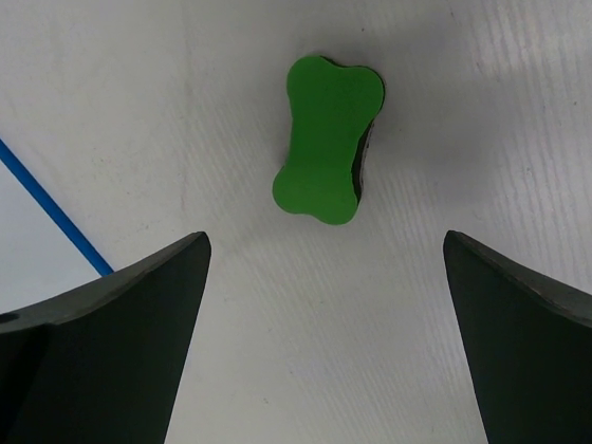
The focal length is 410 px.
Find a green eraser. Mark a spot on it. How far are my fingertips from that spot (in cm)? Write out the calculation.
Where the fingertips would meet: pixel (325, 244), depth ≈ 14.9 cm
Green eraser: pixel (335, 100), depth ≈ 16.9 cm
Forward = object depth - fingertip depth = 16.9 - 14.9 = 2.0 cm
Right of the fingertips ≈ 0.4 cm
Down from the fingertips ≈ -5.6 cm
Distance = √(forward² + right² + down²) = √(2.0² + 0.4² + (-5.6)²) = 6.0 cm
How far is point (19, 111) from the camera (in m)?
0.23
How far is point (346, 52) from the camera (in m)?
0.18
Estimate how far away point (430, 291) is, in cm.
21.0
